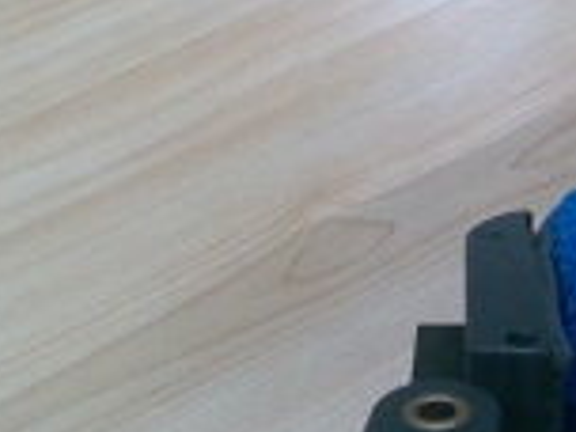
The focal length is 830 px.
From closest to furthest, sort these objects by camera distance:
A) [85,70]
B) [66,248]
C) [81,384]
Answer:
1. [81,384]
2. [66,248]
3. [85,70]

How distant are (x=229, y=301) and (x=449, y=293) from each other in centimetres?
5.5

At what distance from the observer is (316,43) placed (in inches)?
10.19

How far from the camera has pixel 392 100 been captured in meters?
0.24

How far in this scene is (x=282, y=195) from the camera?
0.23 metres

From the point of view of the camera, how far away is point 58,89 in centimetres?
26.3

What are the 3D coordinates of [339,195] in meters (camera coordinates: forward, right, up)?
(0.227, 0.015, 0.006)

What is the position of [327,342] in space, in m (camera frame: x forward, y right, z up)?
(0.204, 0.011, -0.031)

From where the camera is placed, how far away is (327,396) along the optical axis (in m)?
0.20

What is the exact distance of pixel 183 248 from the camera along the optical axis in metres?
0.23

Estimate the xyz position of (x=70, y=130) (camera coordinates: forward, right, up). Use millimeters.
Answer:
(253, -59, 24)

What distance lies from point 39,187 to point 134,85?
0.135 feet

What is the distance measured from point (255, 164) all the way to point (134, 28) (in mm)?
68

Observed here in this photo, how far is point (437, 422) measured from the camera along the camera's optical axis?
7.1 centimetres

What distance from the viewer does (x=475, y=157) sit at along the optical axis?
22.8cm

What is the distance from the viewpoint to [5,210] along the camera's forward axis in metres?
0.24

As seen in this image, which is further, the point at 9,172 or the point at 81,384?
the point at 9,172

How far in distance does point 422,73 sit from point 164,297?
0.10 m

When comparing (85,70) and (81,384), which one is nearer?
(81,384)

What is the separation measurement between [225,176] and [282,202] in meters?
0.02

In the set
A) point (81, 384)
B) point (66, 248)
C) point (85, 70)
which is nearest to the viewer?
point (81, 384)

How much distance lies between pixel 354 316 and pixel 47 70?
0.12m
